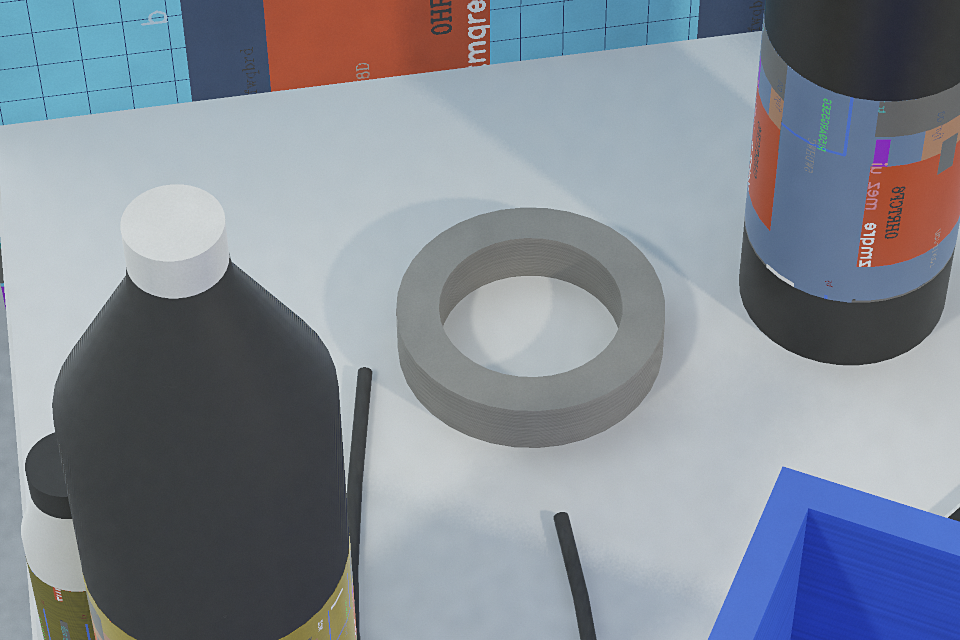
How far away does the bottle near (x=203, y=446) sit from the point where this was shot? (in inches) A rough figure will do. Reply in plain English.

33 inches.

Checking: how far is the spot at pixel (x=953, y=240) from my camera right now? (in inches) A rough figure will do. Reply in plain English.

About 45 inches.

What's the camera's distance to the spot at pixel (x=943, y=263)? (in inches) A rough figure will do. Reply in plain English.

It's about 45 inches away.

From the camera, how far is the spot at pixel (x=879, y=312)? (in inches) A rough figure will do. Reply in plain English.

That's 45 inches.

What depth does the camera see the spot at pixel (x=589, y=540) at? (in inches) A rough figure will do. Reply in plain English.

Roughly 44 inches.

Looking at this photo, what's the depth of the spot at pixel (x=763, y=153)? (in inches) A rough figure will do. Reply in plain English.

44 inches or so.

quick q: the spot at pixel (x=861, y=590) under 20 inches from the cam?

No.

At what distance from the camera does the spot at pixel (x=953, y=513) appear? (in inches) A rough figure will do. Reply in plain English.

It's about 44 inches away.

